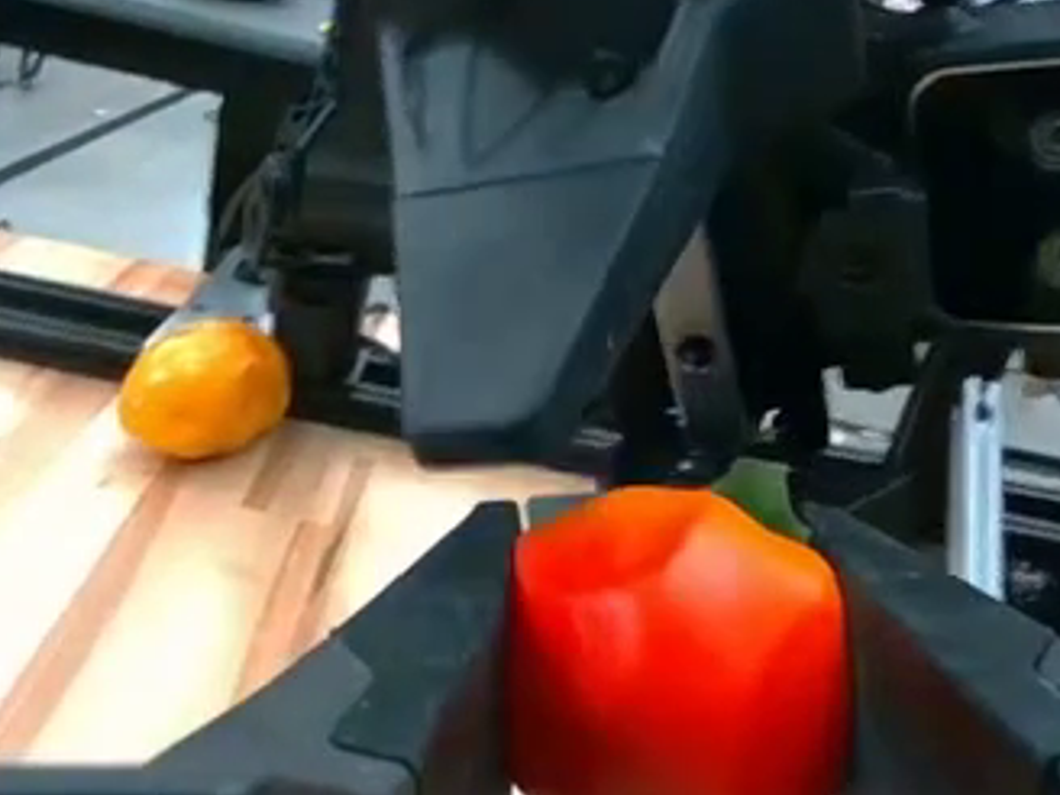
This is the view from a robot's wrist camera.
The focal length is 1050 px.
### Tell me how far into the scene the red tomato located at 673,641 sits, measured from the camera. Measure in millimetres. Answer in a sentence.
The estimated depth of the red tomato located at 673,641 from the camera is 83 millimetres.

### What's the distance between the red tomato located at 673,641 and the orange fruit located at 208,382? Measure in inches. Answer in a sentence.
The distance of the red tomato located at 673,641 from the orange fruit located at 208,382 is about 18.1 inches.

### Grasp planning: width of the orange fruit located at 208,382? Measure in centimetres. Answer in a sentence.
In reality, the orange fruit located at 208,382 is 8.2 centimetres wide.

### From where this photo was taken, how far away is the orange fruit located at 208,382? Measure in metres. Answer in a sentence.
Relative to the camera, the orange fruit located at 208,382 sits at a depth of 0.505 metres.

